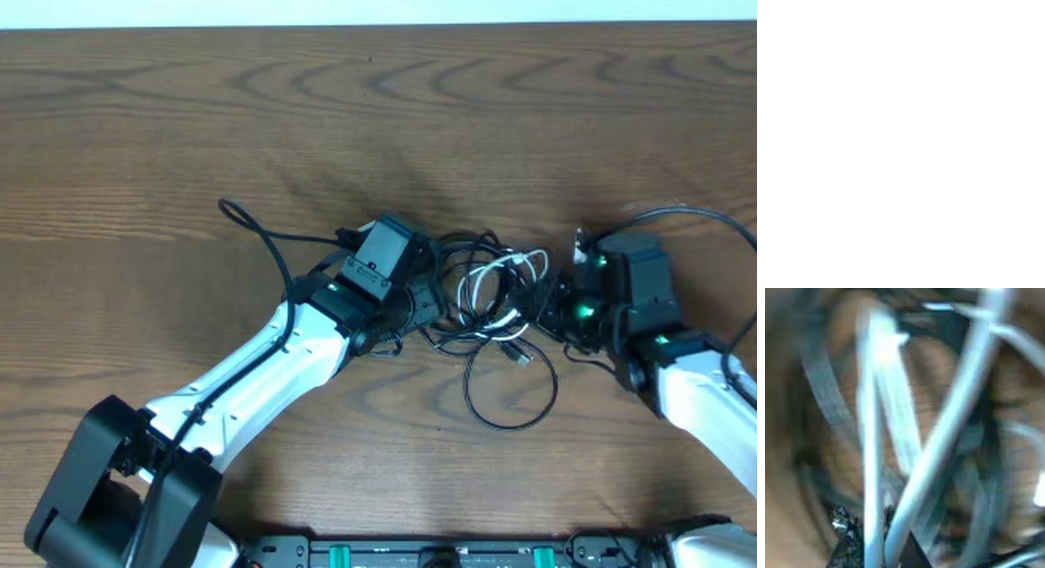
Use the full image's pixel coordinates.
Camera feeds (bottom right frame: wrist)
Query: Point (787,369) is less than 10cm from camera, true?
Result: Nope.
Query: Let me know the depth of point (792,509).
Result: 23.1cm.
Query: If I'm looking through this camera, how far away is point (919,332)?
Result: 14.9cm.
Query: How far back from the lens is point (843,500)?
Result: 19.7cm.
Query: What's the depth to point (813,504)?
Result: 21.5cm.
